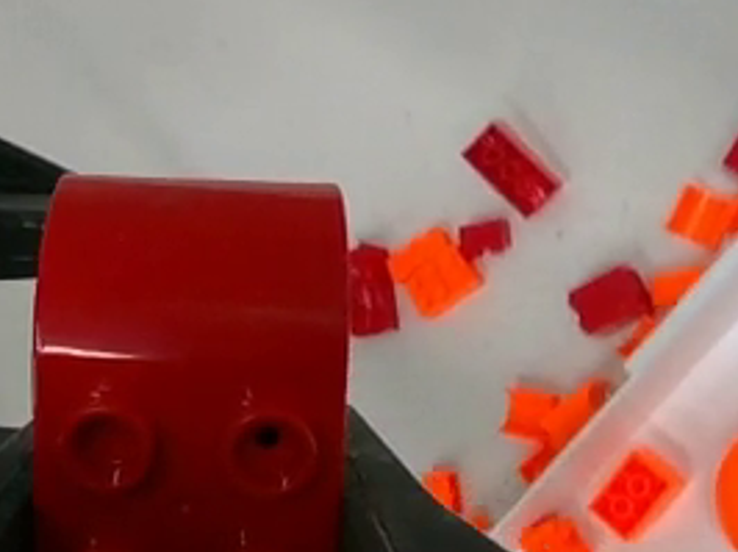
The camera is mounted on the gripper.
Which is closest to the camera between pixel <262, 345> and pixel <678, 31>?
pixel <262, 345>
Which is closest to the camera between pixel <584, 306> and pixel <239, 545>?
pixel <239, 545>
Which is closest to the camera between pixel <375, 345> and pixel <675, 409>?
pixel <675, 409>
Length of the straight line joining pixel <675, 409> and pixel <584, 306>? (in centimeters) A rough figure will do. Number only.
4
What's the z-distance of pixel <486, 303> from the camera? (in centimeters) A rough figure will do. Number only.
39
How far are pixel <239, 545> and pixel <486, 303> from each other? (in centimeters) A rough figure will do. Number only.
28
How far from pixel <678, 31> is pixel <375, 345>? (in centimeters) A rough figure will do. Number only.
15
